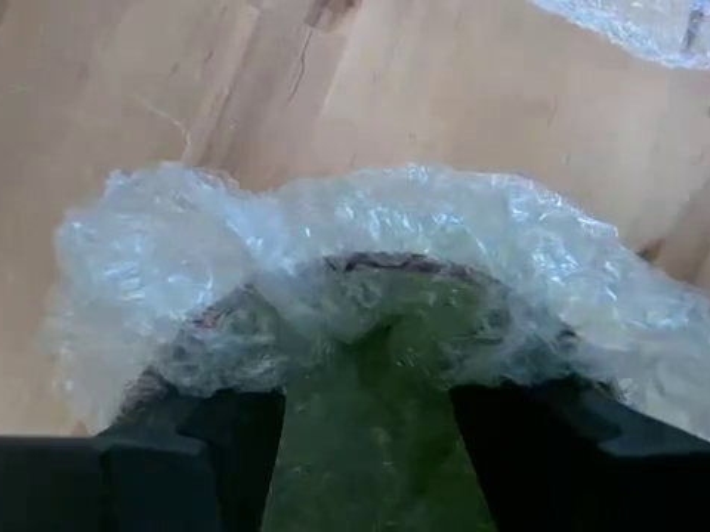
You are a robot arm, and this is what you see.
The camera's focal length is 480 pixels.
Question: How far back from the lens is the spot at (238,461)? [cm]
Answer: Around 6.1 centimeters.

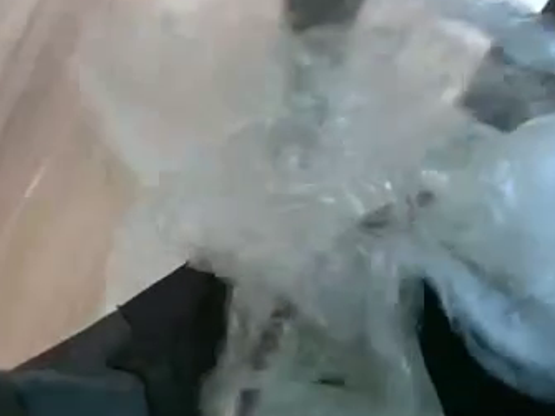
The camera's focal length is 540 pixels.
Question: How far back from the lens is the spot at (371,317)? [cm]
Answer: Around 9.9 centimeters.

